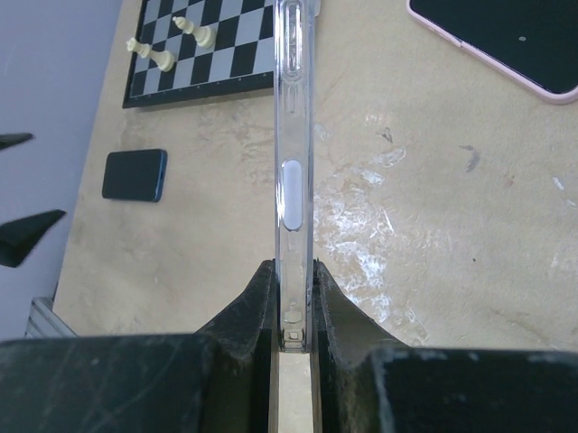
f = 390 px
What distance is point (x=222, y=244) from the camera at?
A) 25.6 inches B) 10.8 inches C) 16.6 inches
C) 16.6 inches
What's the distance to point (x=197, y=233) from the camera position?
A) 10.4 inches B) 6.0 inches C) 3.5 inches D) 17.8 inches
D) 17.8 inches
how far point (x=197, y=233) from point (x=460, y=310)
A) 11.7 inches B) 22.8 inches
A) 11.7 inches
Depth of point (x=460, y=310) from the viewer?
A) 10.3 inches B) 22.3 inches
A) 10.3 inches
